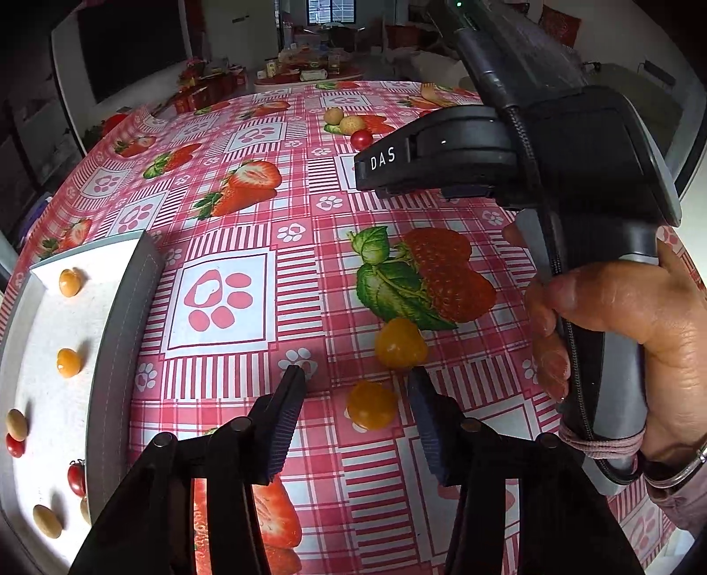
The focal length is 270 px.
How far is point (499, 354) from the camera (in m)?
0.133
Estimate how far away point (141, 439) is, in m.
0.101
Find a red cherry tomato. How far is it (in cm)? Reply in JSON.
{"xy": [362, 138], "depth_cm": 23.3}
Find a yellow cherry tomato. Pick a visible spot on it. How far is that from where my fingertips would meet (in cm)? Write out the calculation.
Where the fingertips would meet: at (355, 373), depth ≈ 13.1 cm
Yellow cherry tomato: at (401, 348), depth ≈ 11.6 cm
Forward = object depth − fingertip depth = 11.6 − 13.1 = -1.5 cm
Right of the fingertips ≈ 2.0 cm
Down from the fingertips ≈ -1.5 cm
Distance = √(forward² + right² + down²) = √((-1.5)² + 2.0² + (-1.5)²) = 2.9 cm
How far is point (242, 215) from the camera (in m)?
0.189
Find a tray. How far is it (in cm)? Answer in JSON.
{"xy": [126, 284], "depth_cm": 12.0}
